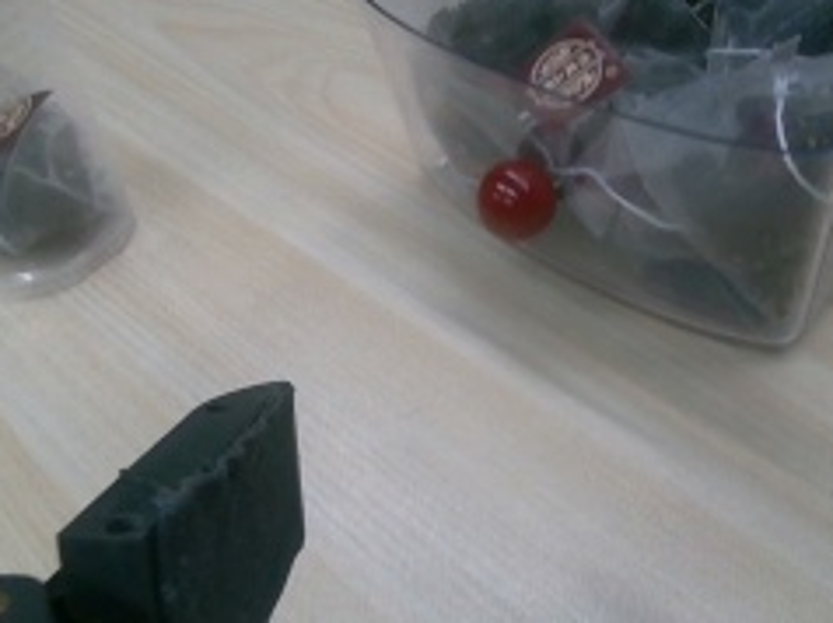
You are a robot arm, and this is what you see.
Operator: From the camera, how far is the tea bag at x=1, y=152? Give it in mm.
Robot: 181 mm, roughly.
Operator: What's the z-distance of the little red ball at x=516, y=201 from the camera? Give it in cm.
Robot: I'd say 16 cm.
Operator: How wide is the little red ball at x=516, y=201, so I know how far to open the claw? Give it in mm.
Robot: It's about 16 mm across.
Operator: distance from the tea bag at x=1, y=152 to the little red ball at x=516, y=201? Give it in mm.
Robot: About 126 mm.
